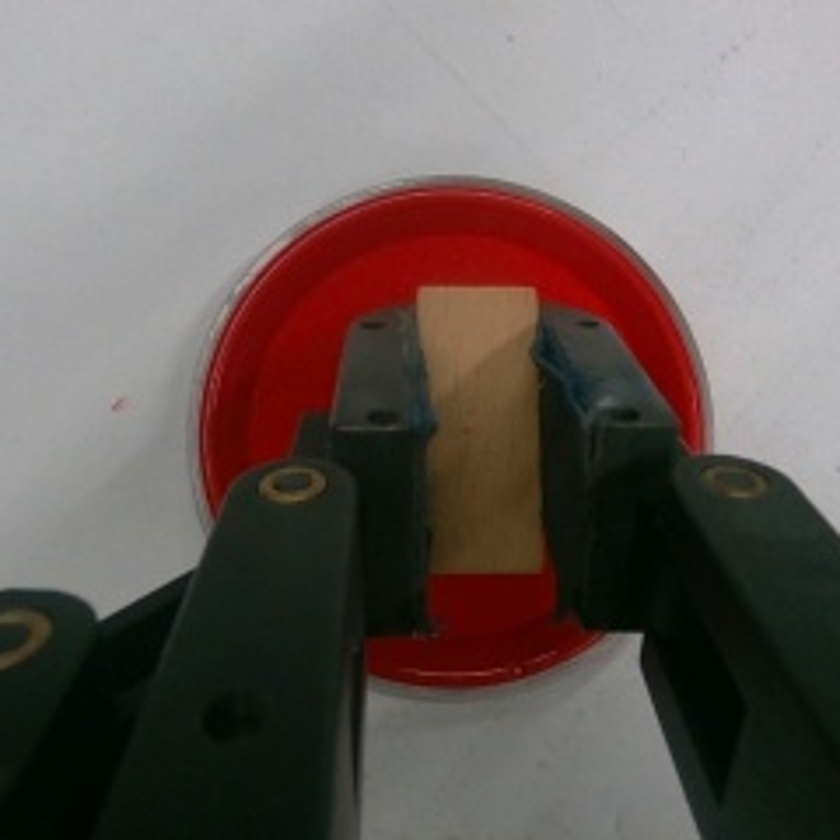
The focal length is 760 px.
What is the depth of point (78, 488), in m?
0.13
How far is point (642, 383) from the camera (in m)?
0.09
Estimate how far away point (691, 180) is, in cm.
13.2
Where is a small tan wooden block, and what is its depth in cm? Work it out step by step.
Pixel: (477, 323)
Edges: (477, 287), (481, 571)
Size in the image = √((481 − 477)² + (571 − 287)²) = 284 px
True size ≈ 3.9 cm
Distance from the camera = focal length × true size ÷ size in the image = 760 × 3.9 ÷ 284 = 10.4 cm
